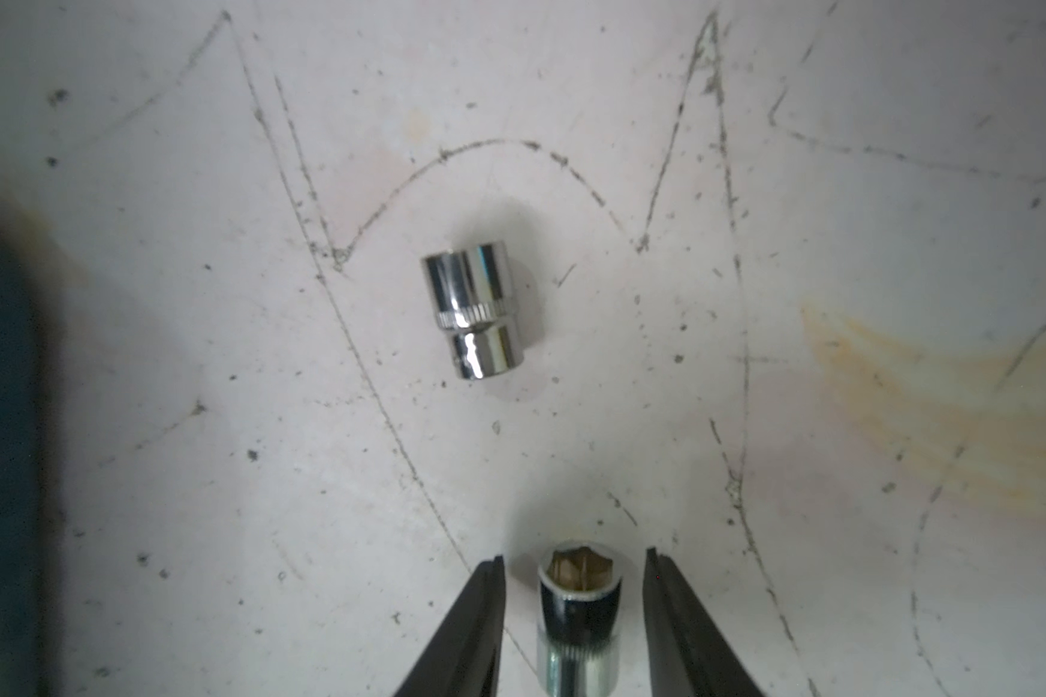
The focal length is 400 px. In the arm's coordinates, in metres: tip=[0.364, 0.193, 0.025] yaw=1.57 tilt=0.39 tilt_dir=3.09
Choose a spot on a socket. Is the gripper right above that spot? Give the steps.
Socket: pixel (580, 628)
Going straight down, the gripper lands at: (571, 582)
Offset right in the image ≈ 0.001 m
Offset up in the image ≈ -0.005 m
Image right, in the arm's axes = (cos(yaw), sin(yaw)) = (cos(1.57), sin(1.57)) = (0.001, 1.000)
Image up, in the arm's axes = (-sin(yaw), cos(yaw)) = (-1.000, 0.001)
Move = offset right × image right + offset up × image up = 0.001 × (0.001, 1.000) + (-0.005) × (-1.000, 0.001) = (0.005, 0.001) m
Target = tip + move = (0.364, 0.193) + (0.005, 0.001) = (0.369, 0.194) m
Length of the move = √(0.005² + 0.001²) = 0.005 m
Lined up (within 0.02 m)? 0.005 < 0.02, so yes
